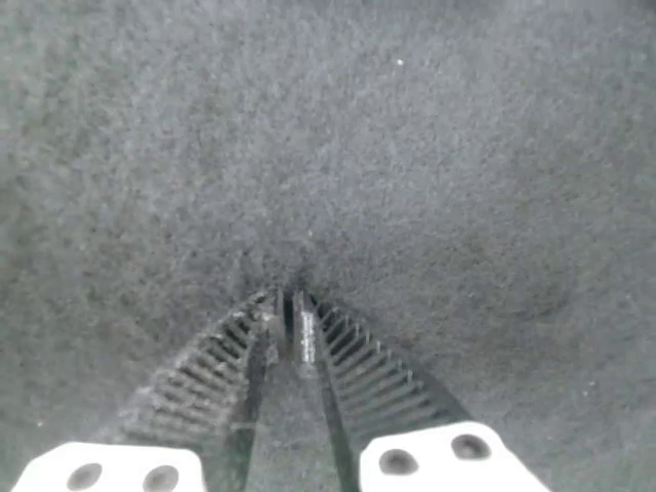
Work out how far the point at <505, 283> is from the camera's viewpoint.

Roughly 115 millimetres.

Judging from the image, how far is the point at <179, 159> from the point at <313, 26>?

Roughly 41 millimetres.

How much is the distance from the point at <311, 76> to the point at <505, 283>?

Roughly 67 millimetres.

